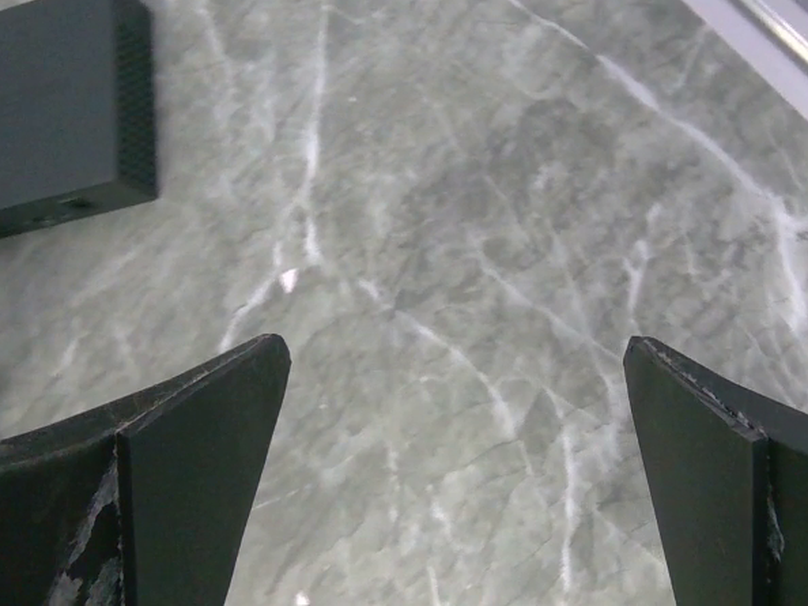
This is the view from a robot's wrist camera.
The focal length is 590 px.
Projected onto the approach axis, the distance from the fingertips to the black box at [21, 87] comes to 14.9 cm.
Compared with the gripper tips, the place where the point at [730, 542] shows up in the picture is lower.
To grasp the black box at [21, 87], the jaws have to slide left.
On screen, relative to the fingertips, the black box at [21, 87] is higher.
